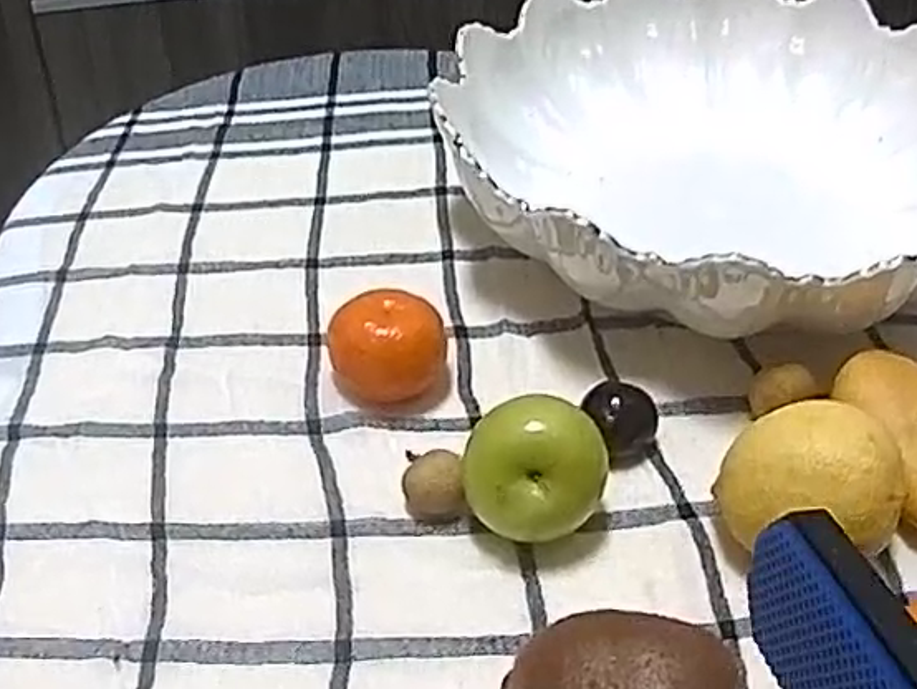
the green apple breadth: 5 cm
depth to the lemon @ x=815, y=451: 28 cm
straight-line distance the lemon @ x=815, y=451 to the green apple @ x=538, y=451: 9 cm
